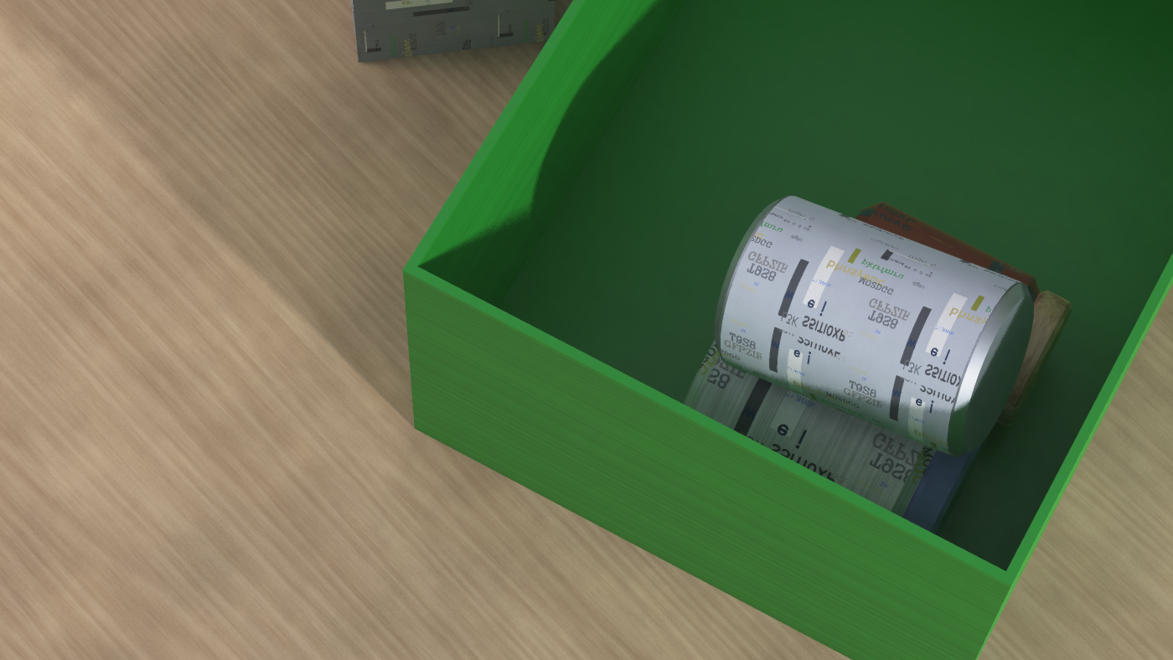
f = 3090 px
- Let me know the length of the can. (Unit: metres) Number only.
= 0.13
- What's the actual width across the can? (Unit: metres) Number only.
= 0.07
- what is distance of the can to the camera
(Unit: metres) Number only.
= 1.20
